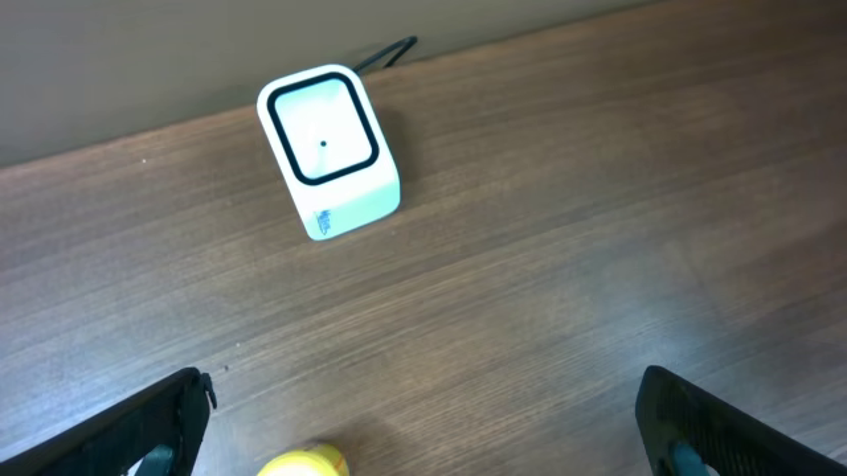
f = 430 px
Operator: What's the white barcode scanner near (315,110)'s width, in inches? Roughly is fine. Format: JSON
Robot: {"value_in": 3}
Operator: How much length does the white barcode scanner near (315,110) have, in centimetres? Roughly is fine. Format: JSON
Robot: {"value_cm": 14}
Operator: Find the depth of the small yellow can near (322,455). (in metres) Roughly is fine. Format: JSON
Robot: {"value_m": 0.28}
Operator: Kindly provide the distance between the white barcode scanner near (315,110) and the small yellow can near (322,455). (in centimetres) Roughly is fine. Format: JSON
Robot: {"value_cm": 26}
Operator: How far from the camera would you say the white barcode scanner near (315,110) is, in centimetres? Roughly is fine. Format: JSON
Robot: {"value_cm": 35}
